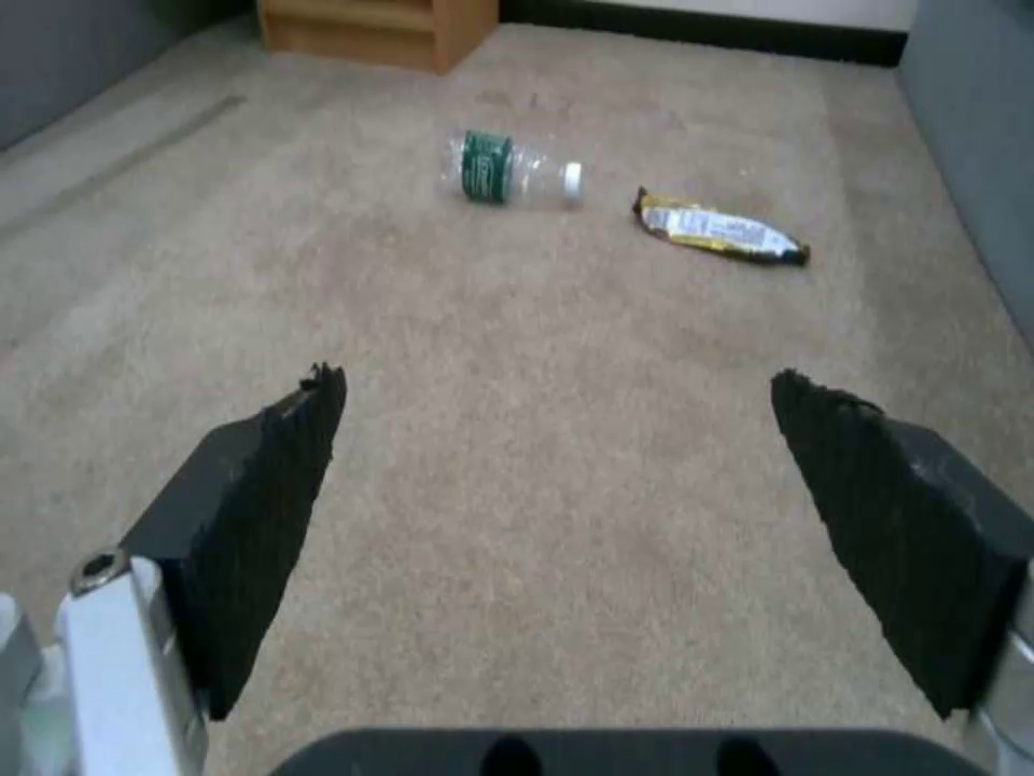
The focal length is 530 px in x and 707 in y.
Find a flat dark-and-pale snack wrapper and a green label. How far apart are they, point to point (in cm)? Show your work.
Flat dark-and-pale snack wrapper: at (720, 227), depth ≈ 60.4 cm
Green label: at (486, 167), depth ≈ 64.3 cm
Gap in the image plane ≈ 27.9 cm
Depth gap = 64.3 − 60.4 = 3.9 cm
Distance = √(gap in the image plane² + depth gap²) = √(27.9² + 3.9²) = 28.2 cm
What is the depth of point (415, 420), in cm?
43.7
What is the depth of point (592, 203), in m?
0.675
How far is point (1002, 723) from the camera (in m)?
0.071
